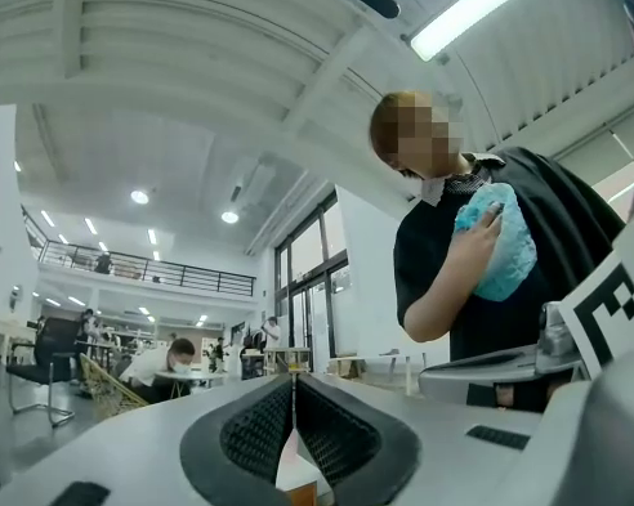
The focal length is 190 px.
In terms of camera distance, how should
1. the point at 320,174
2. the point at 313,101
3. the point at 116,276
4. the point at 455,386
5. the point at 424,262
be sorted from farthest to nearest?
the point at 116,276 > the point at 320,174 > the point at 313,101 > the point at 424,262 > the point at 455,386

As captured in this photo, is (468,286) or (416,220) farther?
(416,220)

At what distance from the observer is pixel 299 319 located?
15.170ft

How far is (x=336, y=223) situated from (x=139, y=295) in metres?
5.56

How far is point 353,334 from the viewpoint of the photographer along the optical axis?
326.9cm

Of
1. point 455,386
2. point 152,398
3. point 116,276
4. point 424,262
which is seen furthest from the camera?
point 116,276

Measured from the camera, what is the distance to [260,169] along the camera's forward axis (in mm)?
4485

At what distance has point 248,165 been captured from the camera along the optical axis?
442.0 cm

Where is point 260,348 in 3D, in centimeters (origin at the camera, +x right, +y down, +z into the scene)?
(-146.4, 253.1, 462.5)

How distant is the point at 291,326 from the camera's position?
477.4cm

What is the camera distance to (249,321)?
6073 mm

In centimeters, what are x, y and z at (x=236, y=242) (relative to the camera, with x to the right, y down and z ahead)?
(-293.8, -42.6, 678.7)

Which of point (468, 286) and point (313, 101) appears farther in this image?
point (313, 101)

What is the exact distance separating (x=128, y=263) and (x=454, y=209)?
715.8cm

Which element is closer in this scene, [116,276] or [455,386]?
[455,386]

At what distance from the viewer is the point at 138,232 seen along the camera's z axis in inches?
189.04

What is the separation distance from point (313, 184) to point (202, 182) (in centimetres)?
299.2

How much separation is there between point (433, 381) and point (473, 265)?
26.8 centimetres

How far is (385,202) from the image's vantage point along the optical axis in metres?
2.19

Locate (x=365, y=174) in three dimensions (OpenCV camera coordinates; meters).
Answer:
(0.500, -0.809, 1.963)

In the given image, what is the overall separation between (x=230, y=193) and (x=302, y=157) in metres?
4.35

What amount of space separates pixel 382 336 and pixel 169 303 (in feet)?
18.34

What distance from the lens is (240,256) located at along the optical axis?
658.2cm
